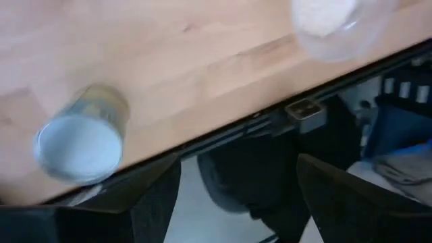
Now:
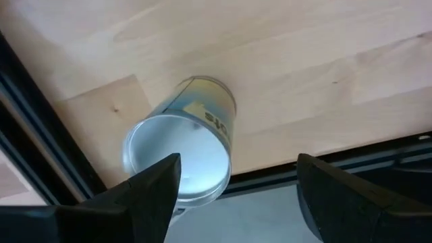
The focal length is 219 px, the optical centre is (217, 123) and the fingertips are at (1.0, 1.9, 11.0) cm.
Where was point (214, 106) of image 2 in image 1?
[106, 107]
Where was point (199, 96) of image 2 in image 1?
[94, 100]
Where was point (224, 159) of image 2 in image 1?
[116, 143]
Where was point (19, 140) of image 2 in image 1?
out of view
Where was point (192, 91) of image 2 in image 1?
[88, 97]
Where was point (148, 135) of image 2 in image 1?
[54, 132]
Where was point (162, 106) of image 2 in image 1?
[64, 110]
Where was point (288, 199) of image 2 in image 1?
[192, 170]
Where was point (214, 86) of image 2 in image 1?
[106, 92]
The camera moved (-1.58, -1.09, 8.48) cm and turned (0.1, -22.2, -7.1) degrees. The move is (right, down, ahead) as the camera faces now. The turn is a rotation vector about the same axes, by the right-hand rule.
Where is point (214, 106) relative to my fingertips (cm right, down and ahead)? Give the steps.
Same point in image 1: (106, 107)
Lens distortion: small
Without the rotation = (106, 107) rotated by (-0.1, 22.2, 7.1) degrees = (201, 102)
Parallax in x = 201 - 214 = -13 px
Pixels from centre = 201 - 217 = -16 px
Depth = (focal length * move right - pixels from centre * move ahead) / parallax = (219 * (-1.58) - (-16) * 8.48) / (-13) = (-346.02 - (-135.68)) / (-13) = -210.34 / (-13) = 16.2 cm
Right of the camera = (x - centre x) * depth / focal length = (214 - 217) * 16.2 / 219 = -0.2 cm
Down from the camera = (y - centre y) * depth / focal length = (106 - 123) * 16.2 / 219 = -1.3 cm
Offset = (right, down, depth) - fingertips = (-0.2, -1.3, 16.2) - (1.0, 1.9, 11.0) = (-1.2, -3.2, 5.2) cm
Between the fingers? no
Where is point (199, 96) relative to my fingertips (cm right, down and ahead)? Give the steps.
Same point in image 1: (94, 100)
Lens distortion: small
Without the rotation = (94, 100) rotated by (-0.1, 22.2, 7.1) degrees = (193, 95)
Parallax in x = 193 - 199 = -6 px, too small to triangulate
Depth ≈ 15.6 cm
Right of the camera = (x - centre x) * depth / focal length = (199 - 217) * 15.6 / 219 = -1.3 cm
Down from the camera = (y - centre y) * depth / focal length = (96 - 123) * 15.6 / 219 = -1.9 cm
Offset = (right, down, depth) - fingertips = (-1.3, -1.9, 15.6) - (1.0, 1.9, 11.0) = (-2.3, -3.8, 4.6) cm
Between the fingers? no
